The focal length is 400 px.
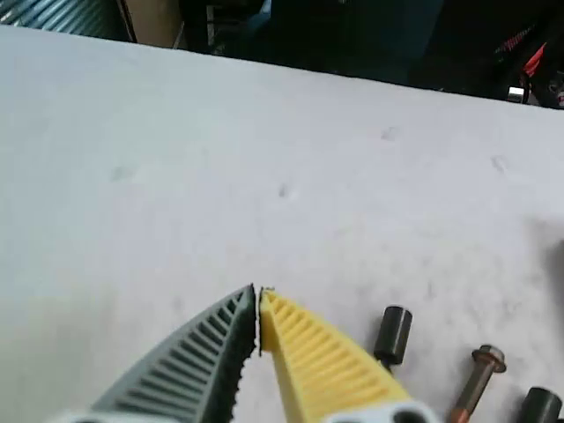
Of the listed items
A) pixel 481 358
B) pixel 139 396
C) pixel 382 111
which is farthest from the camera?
pixel 382 111

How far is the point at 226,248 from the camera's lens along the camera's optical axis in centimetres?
29.2

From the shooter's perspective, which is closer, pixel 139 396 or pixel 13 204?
pixel 139 396

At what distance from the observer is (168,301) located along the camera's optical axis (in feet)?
0.865

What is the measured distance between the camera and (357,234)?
304mm

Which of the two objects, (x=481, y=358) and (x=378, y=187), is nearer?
(x=481, y=358)

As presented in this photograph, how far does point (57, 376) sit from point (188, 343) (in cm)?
18.4

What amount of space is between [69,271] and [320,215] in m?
0.185

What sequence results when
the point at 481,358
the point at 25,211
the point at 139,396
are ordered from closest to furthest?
the point at 139,396, the point at 481,358, the point at 25,211

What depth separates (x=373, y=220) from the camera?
12.31 inches

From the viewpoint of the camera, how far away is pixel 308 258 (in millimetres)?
289

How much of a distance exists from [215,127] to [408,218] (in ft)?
0.638

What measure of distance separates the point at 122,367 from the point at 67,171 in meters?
0.182

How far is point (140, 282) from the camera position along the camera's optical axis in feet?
0.891

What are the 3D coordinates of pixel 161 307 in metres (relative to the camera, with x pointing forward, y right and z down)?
(0.261, -0.080, 0.062)

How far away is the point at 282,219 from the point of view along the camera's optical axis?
1.016 feet

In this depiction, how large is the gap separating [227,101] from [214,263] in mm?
190

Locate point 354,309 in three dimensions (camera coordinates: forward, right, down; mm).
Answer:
(266, 48, 64)

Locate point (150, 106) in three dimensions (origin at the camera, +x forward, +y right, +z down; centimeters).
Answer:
(39.3, -13.1, -10.6)

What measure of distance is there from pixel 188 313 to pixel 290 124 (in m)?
0.207

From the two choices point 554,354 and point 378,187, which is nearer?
point 554,354

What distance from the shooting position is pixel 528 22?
0.710 metres

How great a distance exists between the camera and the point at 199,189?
328 millimetres
